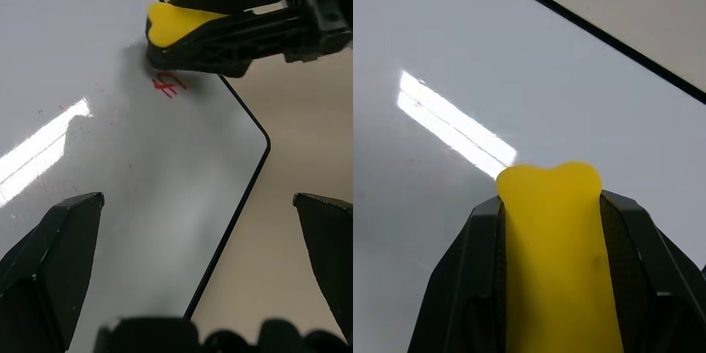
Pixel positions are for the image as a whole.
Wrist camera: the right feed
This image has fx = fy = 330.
In camera coordinates, the surface at x=461, y=241 has a depth of 7.4 cm.
In camera coordinates, the surface at x=597, y=304 has a depth of 8.4 cm.
In camera coordinates, the eraser near x=557, y=250 has a depth of 9.0 cm.
In camera coordinates, the surface at x=528, y=195 has a depth of 9.7 cm.
In camera coordinates, the surface at x=541, y=179 has a depth of 10.0 cm.
